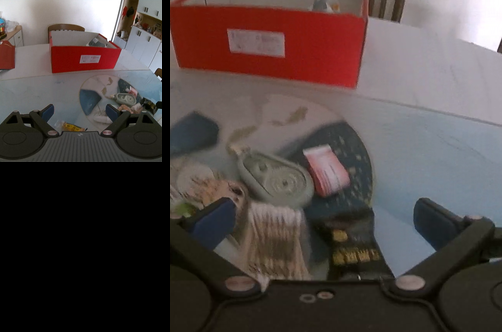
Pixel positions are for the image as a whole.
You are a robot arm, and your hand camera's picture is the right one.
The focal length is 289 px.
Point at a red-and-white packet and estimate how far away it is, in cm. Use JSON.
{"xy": [328, 169], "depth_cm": 25.8}
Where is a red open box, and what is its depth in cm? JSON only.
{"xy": [270, 43], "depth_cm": 35.3}
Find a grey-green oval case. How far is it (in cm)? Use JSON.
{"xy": [277, 180], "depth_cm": 25.6}
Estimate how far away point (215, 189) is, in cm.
22.5
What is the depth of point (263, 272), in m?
0.187
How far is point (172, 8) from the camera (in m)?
0.328
